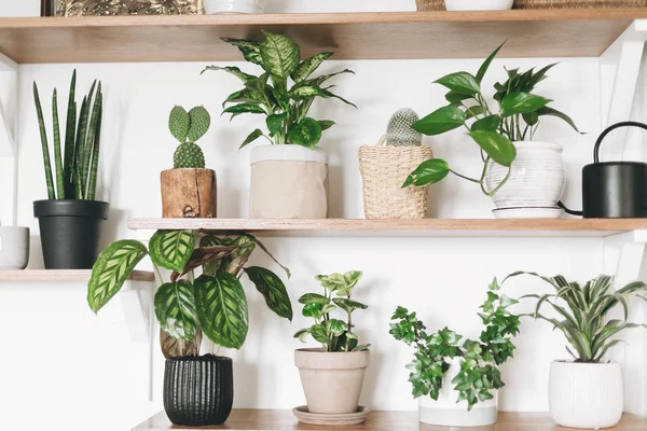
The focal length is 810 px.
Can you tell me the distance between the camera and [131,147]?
1785mm

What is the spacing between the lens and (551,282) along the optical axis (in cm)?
154

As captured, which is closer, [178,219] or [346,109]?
[178,219]

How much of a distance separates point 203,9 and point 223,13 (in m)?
0.11

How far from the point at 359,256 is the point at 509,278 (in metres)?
0.32

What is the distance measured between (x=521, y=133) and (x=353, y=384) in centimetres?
65

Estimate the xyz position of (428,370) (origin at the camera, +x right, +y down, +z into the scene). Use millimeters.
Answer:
(193, 283, 1486)

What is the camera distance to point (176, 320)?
1442mm

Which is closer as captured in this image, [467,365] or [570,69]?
[467,365]

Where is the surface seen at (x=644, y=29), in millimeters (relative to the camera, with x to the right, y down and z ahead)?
(596, -346, 1508)

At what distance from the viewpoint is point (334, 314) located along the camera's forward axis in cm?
173

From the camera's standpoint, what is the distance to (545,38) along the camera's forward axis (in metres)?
1.63

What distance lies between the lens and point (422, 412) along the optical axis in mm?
1544

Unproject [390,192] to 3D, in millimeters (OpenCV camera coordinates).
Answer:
(128, -44, 1538)

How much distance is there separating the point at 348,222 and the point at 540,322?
524mm

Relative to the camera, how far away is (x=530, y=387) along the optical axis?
170 centimetres

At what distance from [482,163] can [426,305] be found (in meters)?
0.33

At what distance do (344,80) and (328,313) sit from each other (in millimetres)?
519

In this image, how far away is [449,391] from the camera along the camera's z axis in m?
1.50

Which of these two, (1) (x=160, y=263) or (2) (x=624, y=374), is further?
(2) (x=624, y=374)

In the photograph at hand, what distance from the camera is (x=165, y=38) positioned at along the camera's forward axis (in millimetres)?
1632
